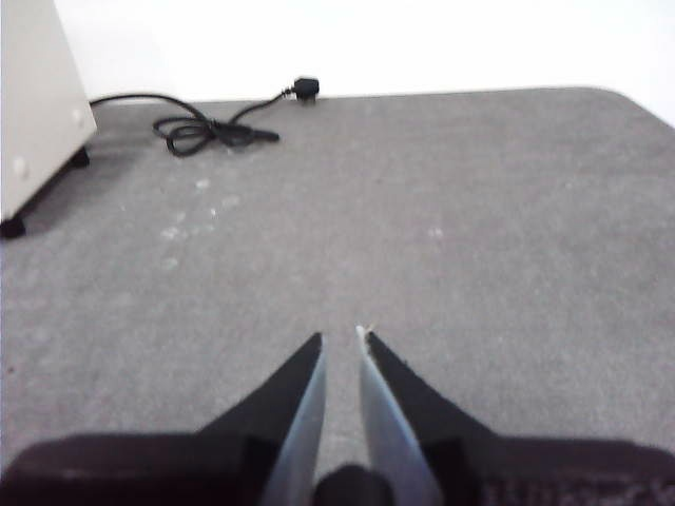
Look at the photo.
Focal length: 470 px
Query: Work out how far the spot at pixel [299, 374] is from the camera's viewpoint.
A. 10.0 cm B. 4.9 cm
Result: A
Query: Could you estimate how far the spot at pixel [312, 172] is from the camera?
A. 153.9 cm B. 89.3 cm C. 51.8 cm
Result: C
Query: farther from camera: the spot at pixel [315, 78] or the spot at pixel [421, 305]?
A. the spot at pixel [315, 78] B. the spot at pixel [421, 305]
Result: A
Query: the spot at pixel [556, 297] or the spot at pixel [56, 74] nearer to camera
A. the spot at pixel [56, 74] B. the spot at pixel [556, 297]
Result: B
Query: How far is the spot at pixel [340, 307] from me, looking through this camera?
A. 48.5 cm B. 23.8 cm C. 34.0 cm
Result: C
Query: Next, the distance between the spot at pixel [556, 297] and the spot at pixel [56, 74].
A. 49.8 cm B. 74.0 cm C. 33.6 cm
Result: A
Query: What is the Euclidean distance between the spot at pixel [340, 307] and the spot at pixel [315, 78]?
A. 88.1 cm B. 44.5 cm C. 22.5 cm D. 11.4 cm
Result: B
